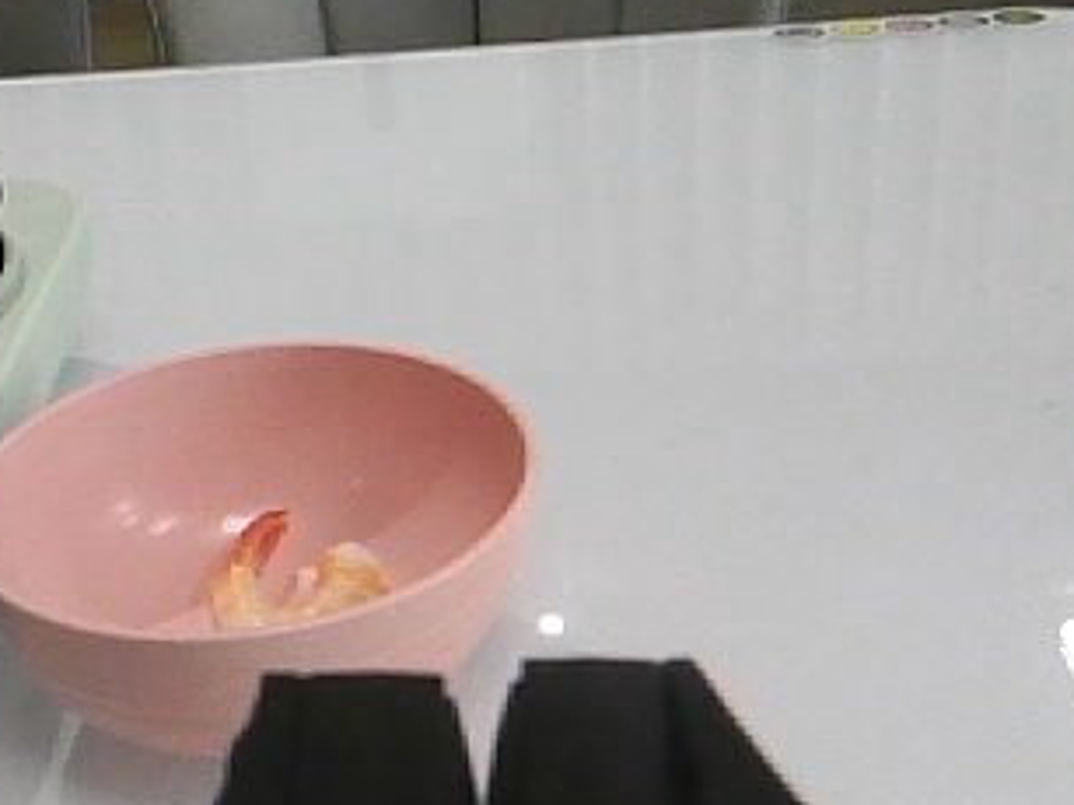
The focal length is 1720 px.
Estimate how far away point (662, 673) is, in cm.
11.1
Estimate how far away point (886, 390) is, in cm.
53.7
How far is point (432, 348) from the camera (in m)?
0.583
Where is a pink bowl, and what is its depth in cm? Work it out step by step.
Pixel: (85, 516)
Edges: (7, 621), (528, 436)
Size in the image = √((528 − 7)² + (621 − 436)²) = 553 px
Actual size ≈ 12.5 cm
Distance = focal length × actual size ÷ size in the image = 1720 × 12.5 ÷ 553 = 38.9 cm
